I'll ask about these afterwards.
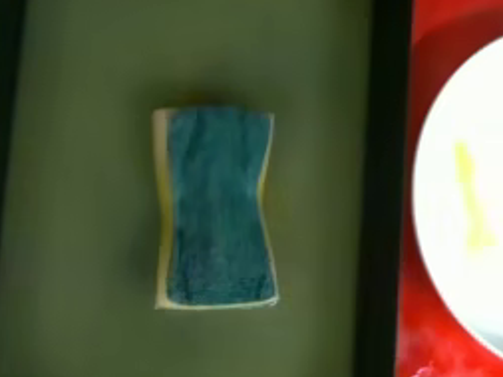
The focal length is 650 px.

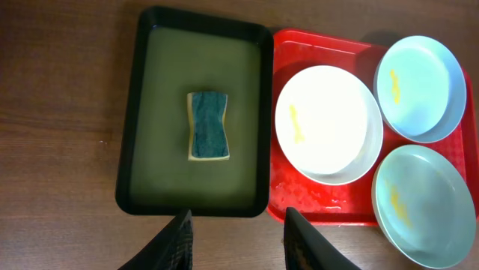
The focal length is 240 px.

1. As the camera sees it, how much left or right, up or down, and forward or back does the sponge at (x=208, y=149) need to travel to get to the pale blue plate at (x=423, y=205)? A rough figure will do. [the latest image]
35 cm to the right / 10 cm down / 9 cm forward
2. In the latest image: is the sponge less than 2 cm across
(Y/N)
N
